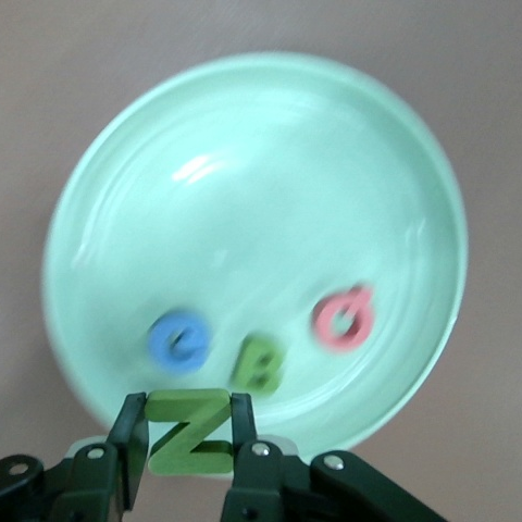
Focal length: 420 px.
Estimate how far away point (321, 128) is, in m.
0.202
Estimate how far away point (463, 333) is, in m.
0.244
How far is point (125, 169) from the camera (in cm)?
19.1
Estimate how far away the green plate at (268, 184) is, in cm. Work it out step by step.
True size ~ 19.3 cm
Opposite edges: (55, 212), (462, 285)
Size in pixels = sqrt((462 - 55)**2 + (285 - 212)**2) = 413 px
Distance = focal length * true size / size in pixels = 420 * 19.3 / 413 = 19.6 cm
